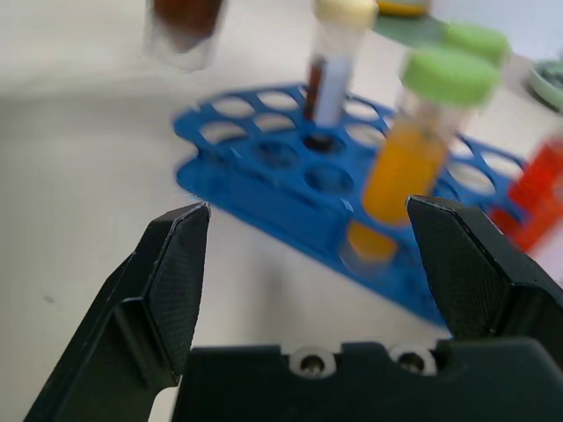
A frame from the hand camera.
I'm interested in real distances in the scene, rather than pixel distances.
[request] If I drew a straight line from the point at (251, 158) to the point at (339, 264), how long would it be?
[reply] Roughly 7.4 cm.
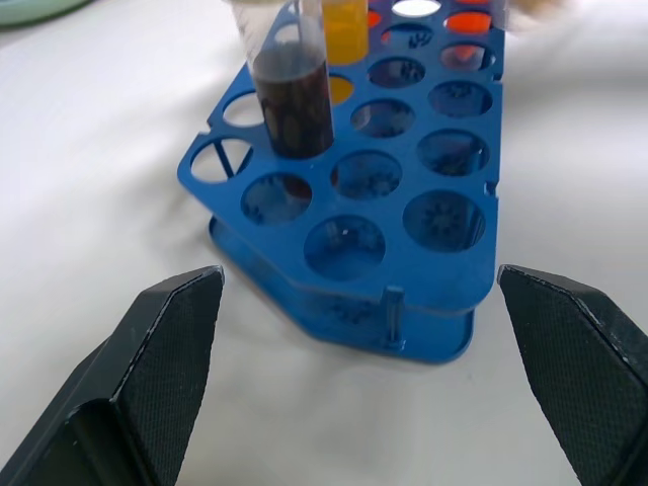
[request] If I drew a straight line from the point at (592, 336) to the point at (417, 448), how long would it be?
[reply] Roughly 9.1 cm.
